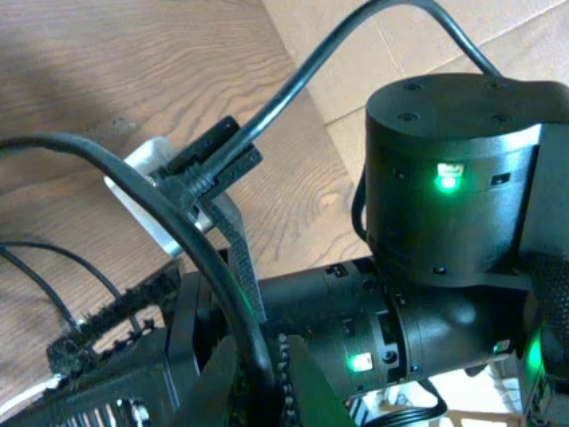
In this photo, of the surface at (346, 249) and the surface at (275, 188), the more distant one is the surface at (346, 249).
The estimated depth of the surface at (260, 309) from the camera is 6.6 inches.
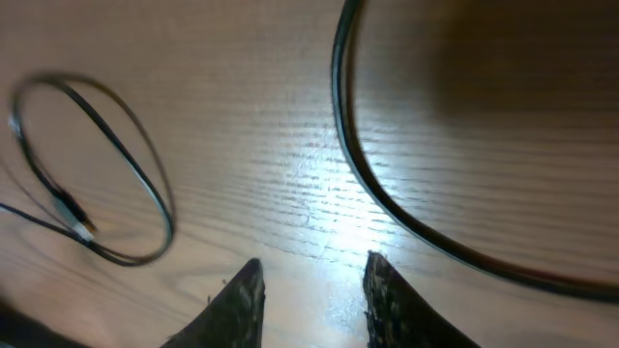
In this photo, of the surface at (173, 142) and the surface at (603, 152), the more distant one is the surface at (173, 142).
The estimated depth of the surface at (450, 56) from the camera is 4.5 inches.
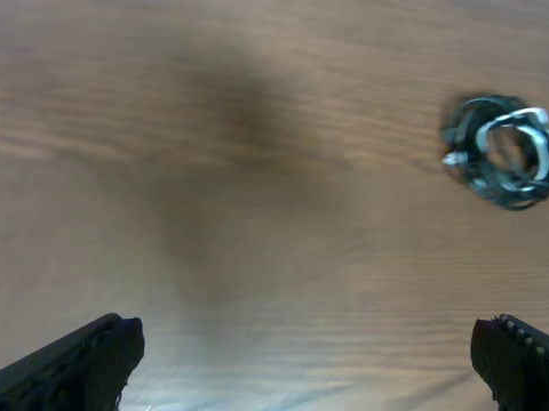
The estimated depth of the surface at (316, 42) from the camera is 14.5 inches.
